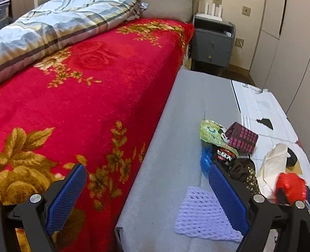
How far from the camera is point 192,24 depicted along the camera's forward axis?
1068mm

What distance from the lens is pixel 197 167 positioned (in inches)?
12.83

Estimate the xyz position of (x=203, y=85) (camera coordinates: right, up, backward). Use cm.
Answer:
(18.0, 15.2, -58.8)

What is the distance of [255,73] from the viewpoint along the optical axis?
128.3 cm

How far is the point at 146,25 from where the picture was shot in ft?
2.779

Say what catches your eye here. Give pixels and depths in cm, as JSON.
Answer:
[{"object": "grey nightstand", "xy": [212, 45], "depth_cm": 112.0}, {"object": "red floral blanket", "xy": [62, 110], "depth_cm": 23.3}, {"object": "plaid quilt", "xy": [40, 24], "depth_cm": 37.5}]

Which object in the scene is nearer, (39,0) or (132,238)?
(132,238)

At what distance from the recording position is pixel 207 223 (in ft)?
0.757

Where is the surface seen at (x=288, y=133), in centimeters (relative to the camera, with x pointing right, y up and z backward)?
(45.0, -3.0, -42.7)

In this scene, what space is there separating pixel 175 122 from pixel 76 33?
1.614 feet

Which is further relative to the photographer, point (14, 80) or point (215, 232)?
point (14, 80)

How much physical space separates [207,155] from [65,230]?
0.909 ft

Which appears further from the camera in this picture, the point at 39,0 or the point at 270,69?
the point at 39,0

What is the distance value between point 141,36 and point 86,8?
0.360 meters

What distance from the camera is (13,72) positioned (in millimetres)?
303

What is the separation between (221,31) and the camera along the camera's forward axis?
44.23 inches

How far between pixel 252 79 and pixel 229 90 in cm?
105.8

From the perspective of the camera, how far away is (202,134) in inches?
14.10
